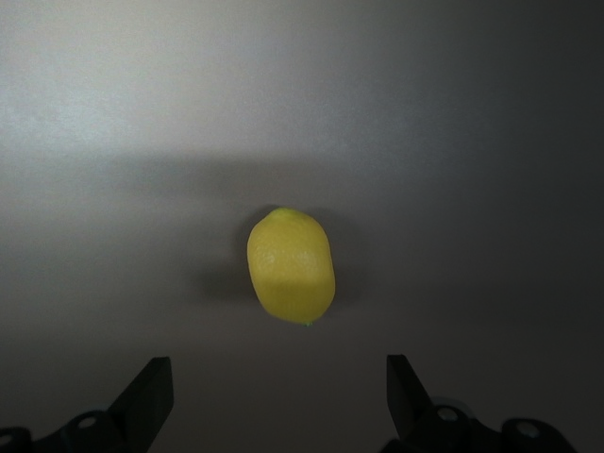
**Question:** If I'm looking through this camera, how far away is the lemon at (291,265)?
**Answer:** about 24.5 centimetres

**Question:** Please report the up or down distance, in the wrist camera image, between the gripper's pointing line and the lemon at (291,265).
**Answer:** up by 2.5 centimetres

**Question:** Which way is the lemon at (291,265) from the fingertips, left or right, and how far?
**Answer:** right by 0.3 centimetres

